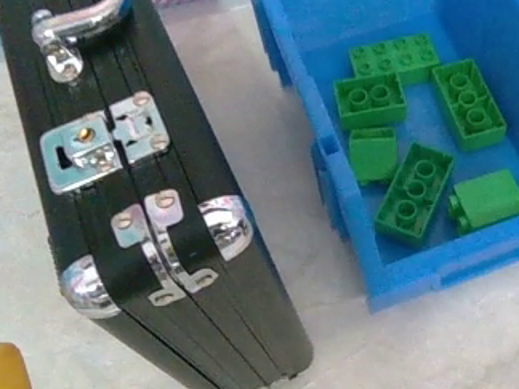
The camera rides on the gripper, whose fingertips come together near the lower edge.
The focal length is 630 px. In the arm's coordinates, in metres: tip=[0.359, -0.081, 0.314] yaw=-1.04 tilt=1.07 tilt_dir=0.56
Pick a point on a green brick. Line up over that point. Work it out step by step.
Green brick: at (490, 199)
Going straight down, the gripper lands: below the image
Gap right in the image ≈ 0.079 m
Gap up in the image ≈ 0.168 m
Image right, in the arm's axes = (cos(yaw), sin(yaw)) = (cos(-1.04), sin(-1.04)) = (0.506, -0.862)
Image up, in the arm's axes = (-sin(yaw), cos(yaw)) = (0.862, 0.506)
Move = gap right × image right + gap up × image up = 0.079 × (0.506, -0.862) + 0.168 × (0.862, 0.506) = (0.185, 0.017) m
Target = tip + move = (0.359, -0.081) + (0.185, 0.017) = (0.544, -0.064) m
Distance to move = √(0.185² + 0.017²) = 0.186 m
Lined up already (within 0.02 m)? 0.186 ≥ 0.02, so no
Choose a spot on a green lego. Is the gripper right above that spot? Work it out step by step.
Green lego: at (418, 183)
Going straight down, the gripper lands: below the image
Gap right in the image ≈ 0.037 m
Gap up in the image ≈ 0.187 m
Image right, in the arm's axes = (cos(yaw), sin(yaw)) = (cos(-1.04), sin(-1.04)) = (0.506, -0.862)
Image up, in the arm's axes = (-sin(yaw), cos(yaw)) = (0.862, 0.506)
Move = gap right × image right + gap up × image up = 0.037 × (0.506, -0.862) + 0.187 × (0.862, 0.506) = (0.180, 0.063) m
Target = tip + move = (0.359, -0.081) + (0.180, 0.063) = (0.539, -0.018) m
Distance to move = √(0.180² + 0.063²) = 0.191 m
Lined up (within 0.02 m)? 0.191 ≥ 0.02, so no
